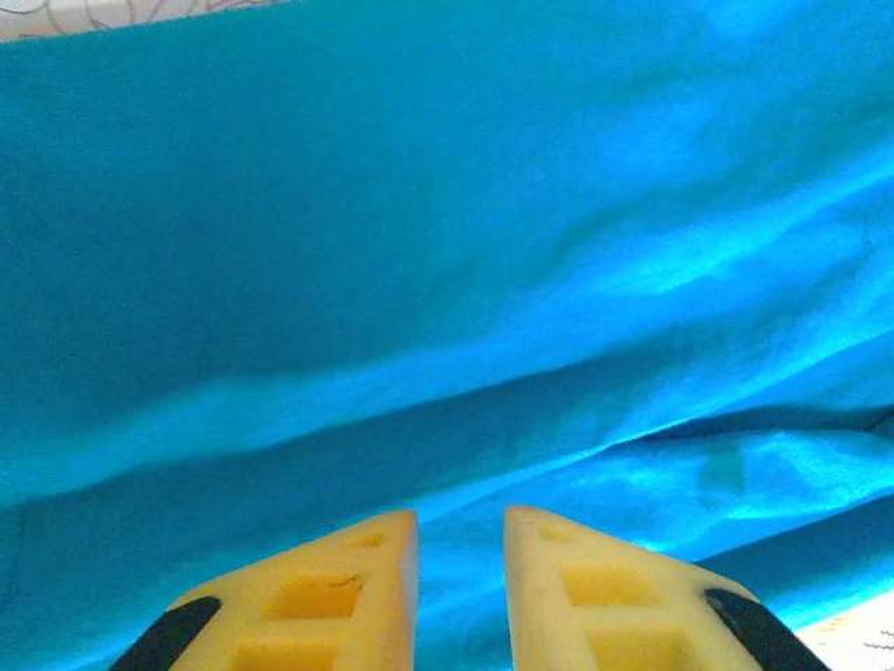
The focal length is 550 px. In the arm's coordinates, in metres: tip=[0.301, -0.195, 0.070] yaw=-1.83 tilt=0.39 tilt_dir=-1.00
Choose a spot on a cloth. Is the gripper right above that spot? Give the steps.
Cloth: at (421, 210)
Spot straight below the gripper: (412, 444)
Offset right in the picture ≈ 0.004 m
Offset up in the picture ≈ 0.057 m
Picture right, in the arm's axes = (cos(yaw), sin(yaw)) = (cos(-1.83), sin(-1.83)) = (-0.256, -0.967)
Picture up, in the arm's axes = (-sin(yaw), cos(yaw)) = (0.967, -0.256)
Move = offset right × picture right + offset up × picture up = 0.004 × (-0.256, -0.967) + 0.057 × (0.967, -0.256) = (0.054, -0.018) m
Goal = tip + move = (0.301, -0.195) + (0.054, -0.018) = (0.355, -0.213) m
Length of the move = √(0.054² + (-0.018)²) = 0.057 m
Lined up (within 0.02 m)? 0.057 ≥ 0.02, so no
